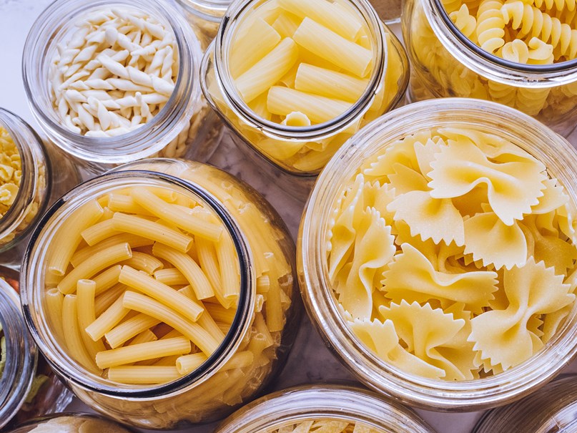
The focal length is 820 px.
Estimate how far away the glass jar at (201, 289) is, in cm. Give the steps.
Opposite edges: (21, 300), (302, 301)
True size ≈ 10.4 cm
Size in the image = √((302 - 21)² + (301 - 300)²) = 281 px
Distance = focal length · true size / size in the image = 820 · 10.4 / 281 = 30.3 cm
